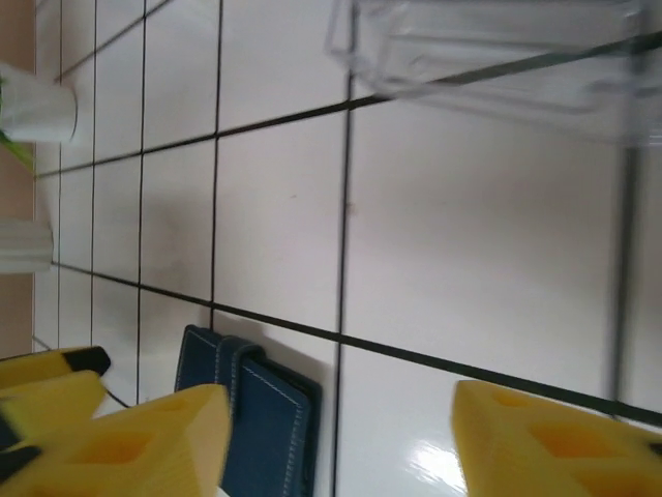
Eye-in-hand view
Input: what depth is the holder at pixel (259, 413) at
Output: Around 19.2cm.
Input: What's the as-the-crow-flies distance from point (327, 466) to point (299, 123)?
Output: Roughly 15.8cm in a straight line.
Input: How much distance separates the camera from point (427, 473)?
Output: I'd estimate 15.1cm.
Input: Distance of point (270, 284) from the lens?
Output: Approximately 20.8cm.
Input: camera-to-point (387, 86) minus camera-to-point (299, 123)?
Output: My estimate is -3.3cm.
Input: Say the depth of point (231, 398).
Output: About 20.3cm.
